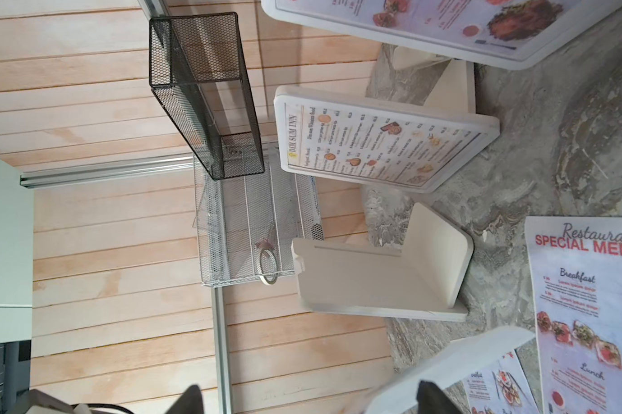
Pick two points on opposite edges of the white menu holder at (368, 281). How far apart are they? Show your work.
Actual size ≈ 23.6 cm
Opposite edges: (292, 252), (467, 264)
Apparent size = sqrt((467 - 292)^2 + (264 - 252)^2) = 175 px
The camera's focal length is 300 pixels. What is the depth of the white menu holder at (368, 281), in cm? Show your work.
Distance from the camera = focal length * actual size / apparent size = 300 * 23.6 / 175 = 40.5 cm
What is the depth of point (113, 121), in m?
0.756
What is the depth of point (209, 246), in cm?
77.3
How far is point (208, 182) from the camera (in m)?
0.805
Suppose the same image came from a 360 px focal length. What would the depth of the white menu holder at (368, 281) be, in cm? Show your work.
Distance from the camera = focal length * actual size / apparent size = 360 * 23.6 / 175 = 48.5 cm
